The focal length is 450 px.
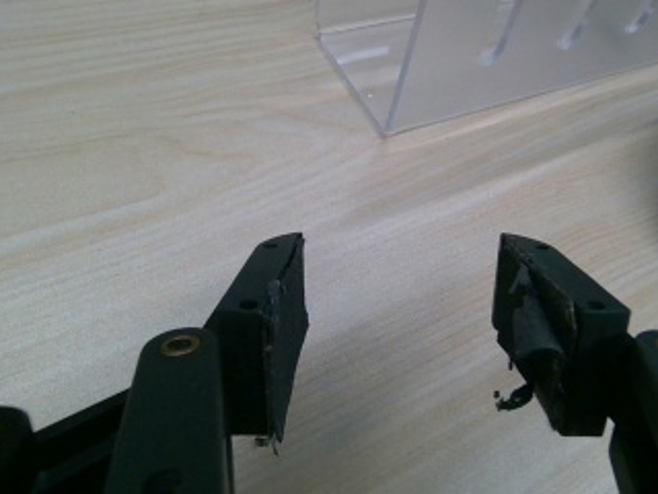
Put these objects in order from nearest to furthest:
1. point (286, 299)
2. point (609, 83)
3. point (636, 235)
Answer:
point (286, 299) < point (636, 235) < point (609, 83)

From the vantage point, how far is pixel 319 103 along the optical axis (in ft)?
0.59

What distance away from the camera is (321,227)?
0.491ft

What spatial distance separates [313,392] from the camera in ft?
0.40

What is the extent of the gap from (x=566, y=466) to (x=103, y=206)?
0.16 meters

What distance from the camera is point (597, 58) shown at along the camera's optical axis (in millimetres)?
185

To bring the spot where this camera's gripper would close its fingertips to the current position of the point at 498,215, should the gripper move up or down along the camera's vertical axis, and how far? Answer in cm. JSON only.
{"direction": "up", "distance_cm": 1.9}

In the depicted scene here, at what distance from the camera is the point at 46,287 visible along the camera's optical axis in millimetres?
132

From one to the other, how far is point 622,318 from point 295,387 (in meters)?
0.08

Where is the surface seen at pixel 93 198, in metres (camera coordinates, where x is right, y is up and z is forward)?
(-0.074, 0.015, 0.148)

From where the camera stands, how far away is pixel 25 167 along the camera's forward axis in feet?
0.50

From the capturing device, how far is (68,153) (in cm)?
15.6

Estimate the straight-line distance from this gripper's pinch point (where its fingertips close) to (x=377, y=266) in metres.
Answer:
0.03

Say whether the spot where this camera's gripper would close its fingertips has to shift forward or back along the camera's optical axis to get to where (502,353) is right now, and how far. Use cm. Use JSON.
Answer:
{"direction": "forward", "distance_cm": 2.0}

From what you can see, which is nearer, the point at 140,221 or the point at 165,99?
the point at 140,221

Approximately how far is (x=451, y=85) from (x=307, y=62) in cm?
6.5

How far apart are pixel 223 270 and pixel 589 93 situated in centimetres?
18.3

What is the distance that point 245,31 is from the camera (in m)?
0.20

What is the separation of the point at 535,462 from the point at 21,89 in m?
0.21

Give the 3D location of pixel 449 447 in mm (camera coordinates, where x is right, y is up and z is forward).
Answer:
(32, -54, 117)

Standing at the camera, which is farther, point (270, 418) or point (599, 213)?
point (599, 213)

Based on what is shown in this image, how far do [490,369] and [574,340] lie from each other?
63 millimetres

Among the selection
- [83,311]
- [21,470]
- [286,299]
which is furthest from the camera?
[83,311]

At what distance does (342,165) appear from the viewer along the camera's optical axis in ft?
0.54

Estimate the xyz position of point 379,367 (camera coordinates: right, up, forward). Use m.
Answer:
(0.015, -0.034, 0.127)

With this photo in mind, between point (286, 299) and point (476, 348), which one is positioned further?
point (476, 348)

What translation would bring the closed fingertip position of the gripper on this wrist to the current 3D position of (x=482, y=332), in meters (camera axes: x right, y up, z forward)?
(0.029, -0.019, 0.022)
